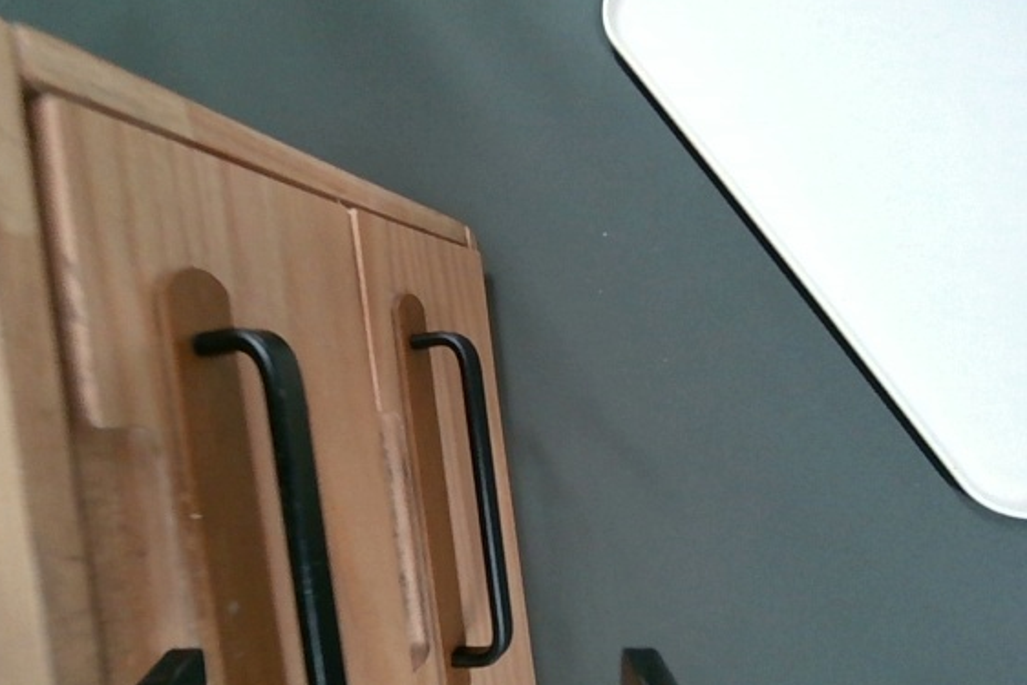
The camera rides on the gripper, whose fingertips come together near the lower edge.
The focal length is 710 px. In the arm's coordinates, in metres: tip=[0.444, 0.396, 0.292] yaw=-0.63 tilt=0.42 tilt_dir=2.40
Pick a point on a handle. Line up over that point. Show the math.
Handle: pixel (269, 353)
Spot straight below the gripper: (643, 463)
Offset right in the picture ≈ -0.065 m
Offset up in the picture ≈ 0.070 m
Picture right, in the arm's axes = (cos(yaw), sin(yaw)) = (cos(-0.63), sin(-0.63)) = (0.808, -0.589)
Picture up, in the arm's axes = (-sin(yaw), cos(yaw)) = (0.589, 0.808)
Move = offset right · picture right + offset up · picture up = -0.065 · (0.808, -0.589) + 0.070 · (0.589, 0.808) = (-0.011, 0.095) m
New position = tip + move = (0.444, 0.396) + (-0.011, 0.095) = (0.433, 0.491) m
Distance to move = √((-0.011)² + 0.095²) = 0.096 m
Already lined up (within 0.02 m)? 0.096 ≥ 0.02, so no
